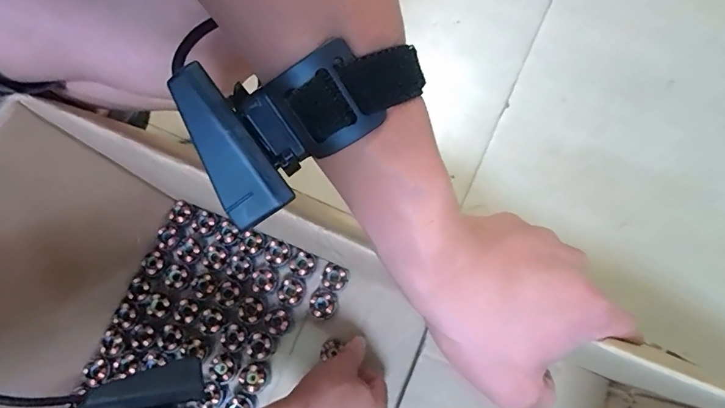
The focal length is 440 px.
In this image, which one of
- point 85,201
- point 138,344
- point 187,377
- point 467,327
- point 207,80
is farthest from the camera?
point 138,344

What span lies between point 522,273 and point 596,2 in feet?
1.71

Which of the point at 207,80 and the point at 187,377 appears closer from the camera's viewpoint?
the point at 207,80

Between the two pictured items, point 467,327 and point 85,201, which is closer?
point 467,327

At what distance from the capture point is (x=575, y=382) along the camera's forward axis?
437mm

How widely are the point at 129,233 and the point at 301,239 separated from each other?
18.3cm

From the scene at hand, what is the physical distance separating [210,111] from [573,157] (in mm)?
553

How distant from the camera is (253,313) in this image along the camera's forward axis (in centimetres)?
45.8

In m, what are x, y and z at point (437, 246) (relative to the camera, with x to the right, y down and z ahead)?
(0.032, 0.018, 0.183)

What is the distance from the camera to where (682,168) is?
55.7 cm

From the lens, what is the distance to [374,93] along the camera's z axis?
0.16 meters

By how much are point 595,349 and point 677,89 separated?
14.53 inches

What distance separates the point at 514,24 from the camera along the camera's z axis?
21.11 inches

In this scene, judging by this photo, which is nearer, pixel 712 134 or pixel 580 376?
pixel 580 376

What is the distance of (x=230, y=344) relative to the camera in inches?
17.70

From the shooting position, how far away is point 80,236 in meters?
0.41

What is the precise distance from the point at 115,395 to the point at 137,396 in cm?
1.2

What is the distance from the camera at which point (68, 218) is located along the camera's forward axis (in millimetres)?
396

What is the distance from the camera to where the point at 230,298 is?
0.46m

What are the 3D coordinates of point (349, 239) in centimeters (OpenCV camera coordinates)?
(-0.7, 2.0, 24.8)

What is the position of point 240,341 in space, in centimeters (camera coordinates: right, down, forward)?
(-12.6, 14.2, 45.0)

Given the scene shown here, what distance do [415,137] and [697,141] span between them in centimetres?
56.3

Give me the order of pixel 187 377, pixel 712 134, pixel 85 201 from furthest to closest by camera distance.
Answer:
1. pixel 712 134
2. pixel 85 201
3. pixel 187 377
